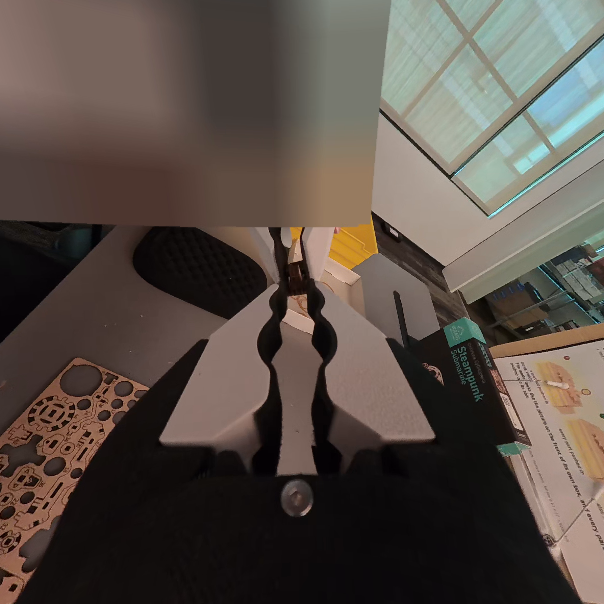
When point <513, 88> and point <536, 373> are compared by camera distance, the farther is point <513, 88>.
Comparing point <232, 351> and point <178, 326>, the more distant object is point <178, 326>.
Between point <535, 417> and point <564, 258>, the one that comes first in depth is point <535, 417>.
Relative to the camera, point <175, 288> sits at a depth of 13.9 inches.
